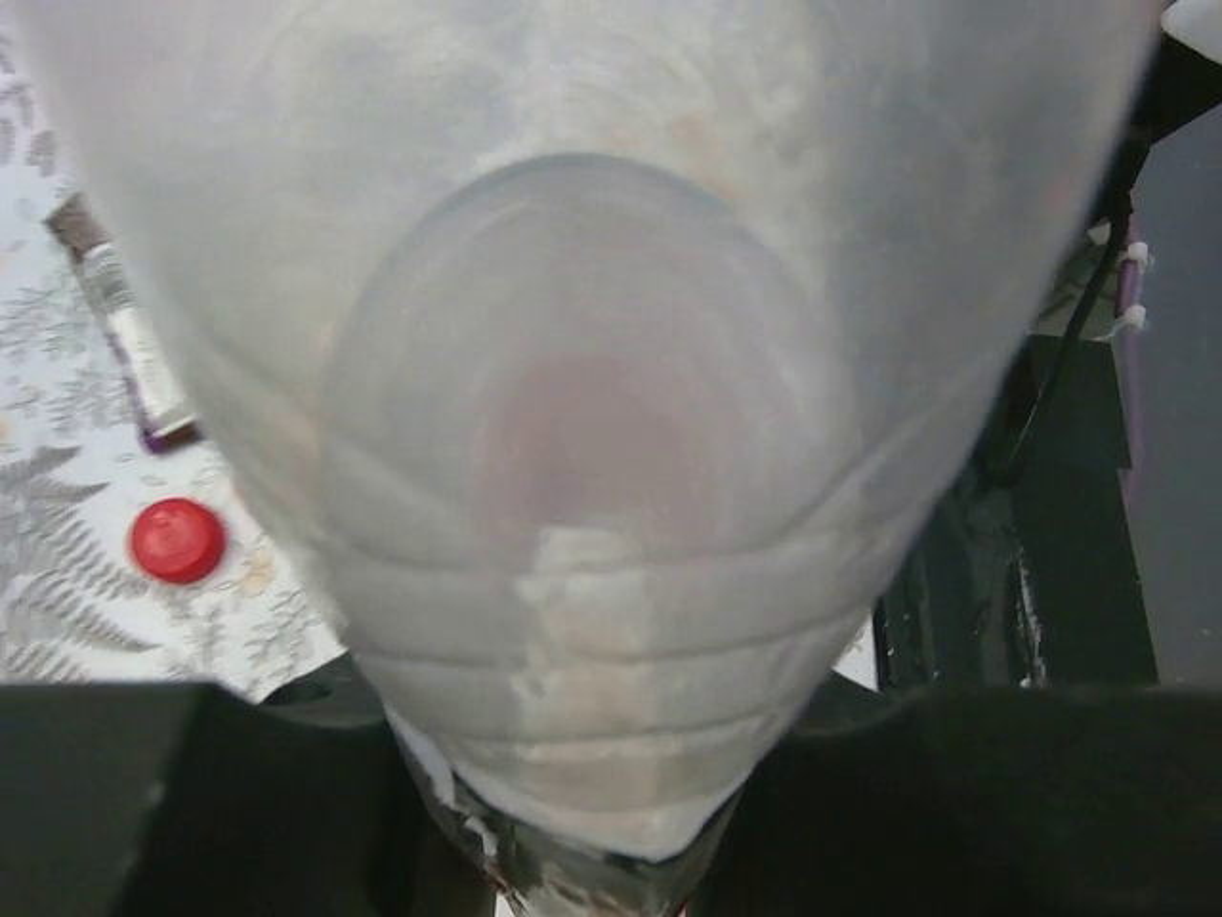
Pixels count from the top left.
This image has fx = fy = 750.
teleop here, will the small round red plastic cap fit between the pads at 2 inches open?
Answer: Yep
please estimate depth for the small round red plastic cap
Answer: ~10.8 inches
